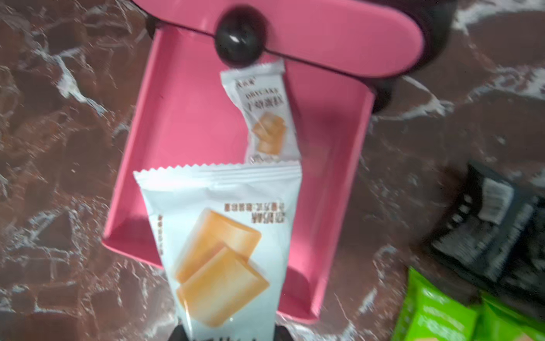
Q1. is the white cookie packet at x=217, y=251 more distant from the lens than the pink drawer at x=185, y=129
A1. No.

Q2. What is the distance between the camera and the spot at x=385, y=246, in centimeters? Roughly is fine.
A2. Depth: 23 centimeters.

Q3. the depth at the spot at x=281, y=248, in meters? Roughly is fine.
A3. Somewhere near 0.08 meters.

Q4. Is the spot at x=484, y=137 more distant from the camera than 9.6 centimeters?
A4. Yes.

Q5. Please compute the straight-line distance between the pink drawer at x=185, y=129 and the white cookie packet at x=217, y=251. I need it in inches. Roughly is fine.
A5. I'd say 7 inches.

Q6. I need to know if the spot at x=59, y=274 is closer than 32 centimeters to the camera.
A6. Yes.

